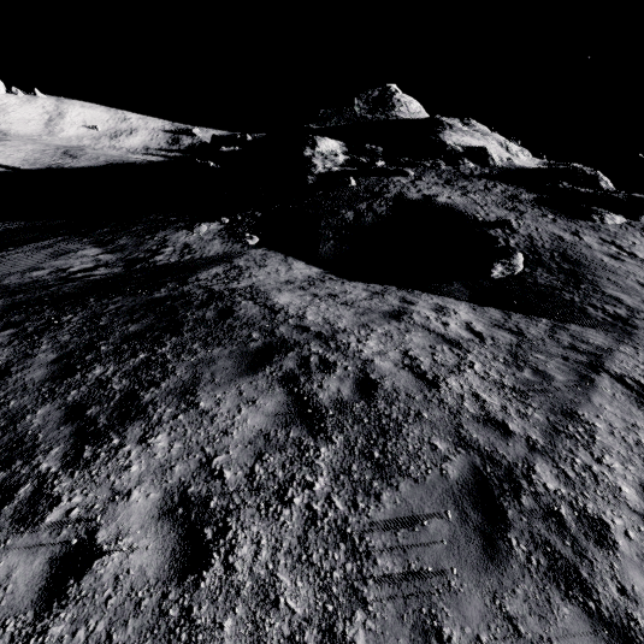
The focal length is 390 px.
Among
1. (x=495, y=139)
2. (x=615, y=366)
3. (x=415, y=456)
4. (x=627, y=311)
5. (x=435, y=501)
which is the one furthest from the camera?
(x=495, y=139)

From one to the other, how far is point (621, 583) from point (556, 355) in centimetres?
503

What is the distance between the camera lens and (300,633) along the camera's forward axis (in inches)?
125

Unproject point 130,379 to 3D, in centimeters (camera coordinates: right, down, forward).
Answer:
(-298, 90, 611)

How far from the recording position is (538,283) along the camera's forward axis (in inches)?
492

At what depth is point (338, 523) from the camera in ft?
13.3

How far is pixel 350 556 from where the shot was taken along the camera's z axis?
12.3 feet

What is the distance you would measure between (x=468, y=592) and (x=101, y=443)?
4304 millimetres

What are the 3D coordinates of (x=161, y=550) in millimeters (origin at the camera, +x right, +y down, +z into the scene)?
(-1497, 2147, 3671)

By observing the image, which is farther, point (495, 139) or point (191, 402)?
point (495, 139)

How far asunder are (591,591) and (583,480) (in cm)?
139

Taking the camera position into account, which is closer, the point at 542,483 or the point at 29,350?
the point at 542,483

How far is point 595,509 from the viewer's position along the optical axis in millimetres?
4296

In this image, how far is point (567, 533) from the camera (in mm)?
4026

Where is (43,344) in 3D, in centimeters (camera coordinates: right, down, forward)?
(-508, 42, 720)

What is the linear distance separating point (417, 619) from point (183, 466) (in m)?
2.86

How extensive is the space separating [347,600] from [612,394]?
19.0 feet

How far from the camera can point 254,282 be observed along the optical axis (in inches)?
468

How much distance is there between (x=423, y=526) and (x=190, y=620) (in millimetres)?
2318

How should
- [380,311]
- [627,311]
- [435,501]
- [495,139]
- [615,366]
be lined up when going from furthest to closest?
[495,139] → [627,311] → [380,311] → [615,366] → [435,501]

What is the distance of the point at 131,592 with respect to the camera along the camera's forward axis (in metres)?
3.34

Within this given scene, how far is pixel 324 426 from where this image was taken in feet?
17.5

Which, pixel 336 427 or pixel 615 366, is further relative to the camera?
pixel 615 366
